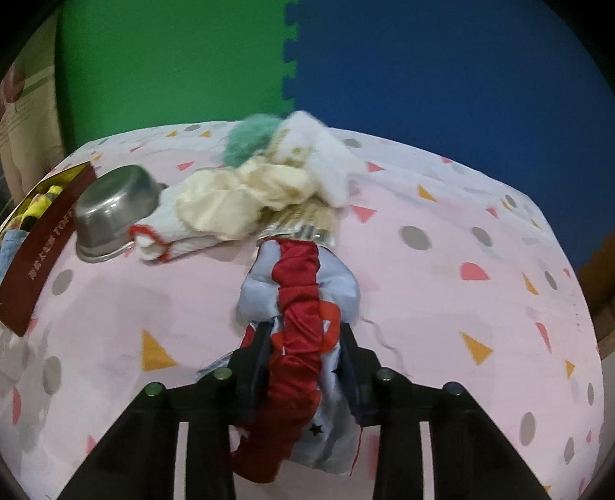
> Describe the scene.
A black gripper is over a round table with a pale pink covering patterned with colourful shapes, and a red and light grey cloth item is between its fingers. Further back are a pile of pale cloth-like items, a metal bowl and a brown box with things in it. Behind the table are green and blue panels with an interlocking edge.
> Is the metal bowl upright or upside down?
The metal bowl looks upside down, with its rim resting on the table.
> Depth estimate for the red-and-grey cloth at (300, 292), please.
0.111 m
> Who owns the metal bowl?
I can't tell from the photo who owns the metal bowl.
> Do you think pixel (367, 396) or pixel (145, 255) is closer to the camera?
pixel (367, 396)
